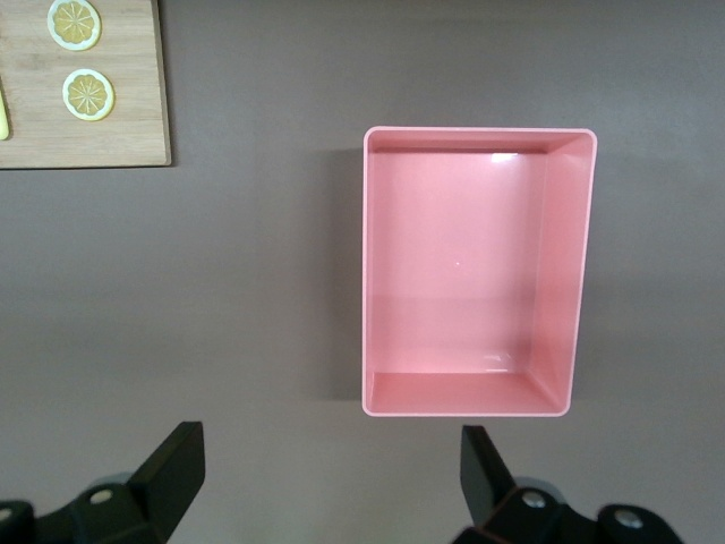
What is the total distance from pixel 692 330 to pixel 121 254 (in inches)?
30.24

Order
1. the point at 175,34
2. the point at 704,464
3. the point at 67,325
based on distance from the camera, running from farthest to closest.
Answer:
the point at 704,464 → the point at 67,325 → the point at 175,34

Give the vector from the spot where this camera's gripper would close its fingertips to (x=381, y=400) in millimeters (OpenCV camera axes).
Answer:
(30, 93, 365)

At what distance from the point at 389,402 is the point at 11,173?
551 millimetres

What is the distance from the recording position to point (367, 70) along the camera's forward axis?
526 millimetres

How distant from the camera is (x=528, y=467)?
629 mm

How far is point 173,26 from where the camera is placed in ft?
1.693

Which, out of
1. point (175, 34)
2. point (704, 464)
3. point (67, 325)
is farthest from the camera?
point (704, 464)

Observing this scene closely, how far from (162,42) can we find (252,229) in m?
0.244

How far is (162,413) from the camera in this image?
2.011 ft

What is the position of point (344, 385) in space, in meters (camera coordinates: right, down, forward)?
(-0.028, 0.155, 0.605)

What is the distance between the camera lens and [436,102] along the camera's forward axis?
532 mm

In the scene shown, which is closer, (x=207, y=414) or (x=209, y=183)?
(x=209, y=183)

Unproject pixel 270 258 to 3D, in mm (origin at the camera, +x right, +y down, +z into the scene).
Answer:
(-124, -19, 571)

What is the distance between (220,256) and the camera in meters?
0.570

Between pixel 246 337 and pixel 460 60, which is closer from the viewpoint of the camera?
pixel 460 60

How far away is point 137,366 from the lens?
0.600 metres

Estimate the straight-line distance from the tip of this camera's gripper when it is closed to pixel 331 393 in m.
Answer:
0.458

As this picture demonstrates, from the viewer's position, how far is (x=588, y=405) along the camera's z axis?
61.0 centimetres

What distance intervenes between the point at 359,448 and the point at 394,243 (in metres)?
0.298

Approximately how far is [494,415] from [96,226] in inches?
21.50

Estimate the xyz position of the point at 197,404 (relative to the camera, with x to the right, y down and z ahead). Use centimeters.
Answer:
(-23.5, 18.2, 61.0)

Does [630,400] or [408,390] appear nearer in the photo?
[408,390]

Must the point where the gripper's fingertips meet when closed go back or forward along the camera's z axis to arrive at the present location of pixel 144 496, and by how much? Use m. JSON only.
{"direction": "back", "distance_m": 0.051}

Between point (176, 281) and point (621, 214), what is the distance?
1.917 feet

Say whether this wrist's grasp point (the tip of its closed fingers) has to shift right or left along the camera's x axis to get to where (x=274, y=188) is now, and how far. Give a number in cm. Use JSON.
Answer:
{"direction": "left", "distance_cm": 10.4}

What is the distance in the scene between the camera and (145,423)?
616 millimetres
